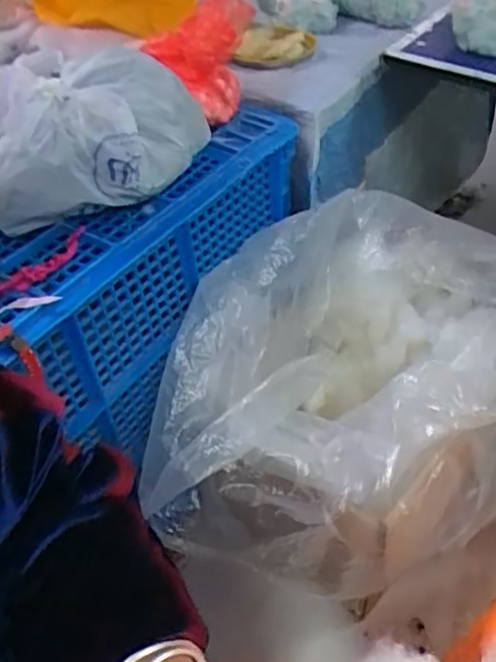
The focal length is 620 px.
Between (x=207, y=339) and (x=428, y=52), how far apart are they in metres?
0.51

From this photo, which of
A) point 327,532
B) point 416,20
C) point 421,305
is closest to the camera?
point 327,532

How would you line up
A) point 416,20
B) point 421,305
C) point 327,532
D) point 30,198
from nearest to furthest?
point 30,198
point 327,532
point 421,305
point 416,20

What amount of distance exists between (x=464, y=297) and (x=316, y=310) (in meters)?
0.19

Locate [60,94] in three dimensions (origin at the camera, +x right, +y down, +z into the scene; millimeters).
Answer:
(-174, -219, 579)

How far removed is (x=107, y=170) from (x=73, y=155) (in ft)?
0.12

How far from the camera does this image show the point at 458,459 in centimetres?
72.5

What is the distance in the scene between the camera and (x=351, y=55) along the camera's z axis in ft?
2.81

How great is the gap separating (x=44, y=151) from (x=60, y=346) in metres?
0.18

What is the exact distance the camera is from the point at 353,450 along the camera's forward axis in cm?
66.5

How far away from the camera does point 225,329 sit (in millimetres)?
685

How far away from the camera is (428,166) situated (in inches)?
36.57

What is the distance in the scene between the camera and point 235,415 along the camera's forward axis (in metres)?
0.67

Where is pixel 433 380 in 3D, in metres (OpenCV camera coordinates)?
(0.211, 0.057, 0.705)

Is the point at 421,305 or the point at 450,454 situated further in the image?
the point at 421,305

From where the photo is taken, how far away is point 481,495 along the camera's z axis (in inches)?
28.83

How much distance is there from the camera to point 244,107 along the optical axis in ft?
2.54

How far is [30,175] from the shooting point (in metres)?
0.57

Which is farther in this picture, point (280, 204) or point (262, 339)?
point (280, 204)

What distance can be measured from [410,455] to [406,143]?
48.2 cm

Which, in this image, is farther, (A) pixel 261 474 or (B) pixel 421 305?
(B) pixel 421 305

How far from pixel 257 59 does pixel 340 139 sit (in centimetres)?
15.7

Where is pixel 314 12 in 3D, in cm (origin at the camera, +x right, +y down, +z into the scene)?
(9.8, -47.1, 91.2)
